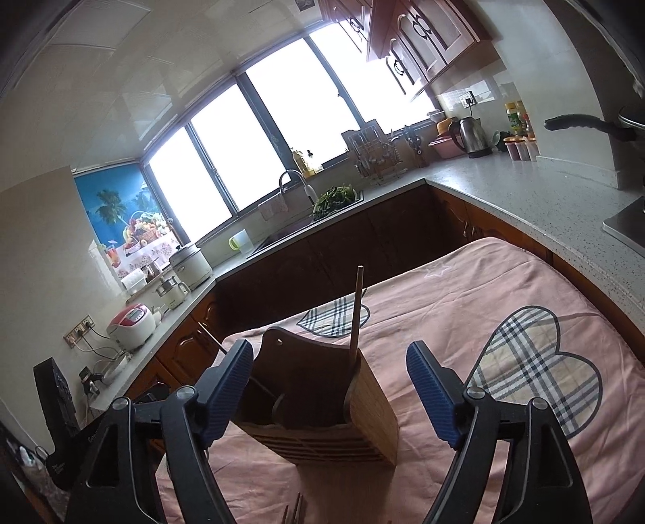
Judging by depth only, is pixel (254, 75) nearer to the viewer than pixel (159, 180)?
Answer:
yes
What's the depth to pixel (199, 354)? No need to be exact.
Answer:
1.2 m
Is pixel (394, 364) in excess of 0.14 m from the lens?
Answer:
yes
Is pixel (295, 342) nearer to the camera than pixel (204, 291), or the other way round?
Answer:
pixel (295, 342)
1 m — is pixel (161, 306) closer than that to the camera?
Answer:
no
